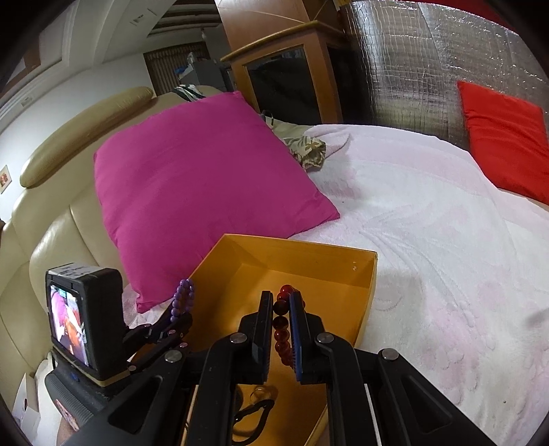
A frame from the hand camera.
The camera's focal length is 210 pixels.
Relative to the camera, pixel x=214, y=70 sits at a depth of 2.99 meters.
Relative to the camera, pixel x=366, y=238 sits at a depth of 0.29 meters.
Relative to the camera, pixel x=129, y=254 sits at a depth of 0.26 meters.
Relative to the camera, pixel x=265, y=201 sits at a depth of 0.31 meters.
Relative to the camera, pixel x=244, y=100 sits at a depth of 0.40 meters.
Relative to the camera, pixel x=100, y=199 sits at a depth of 0.28 meters.
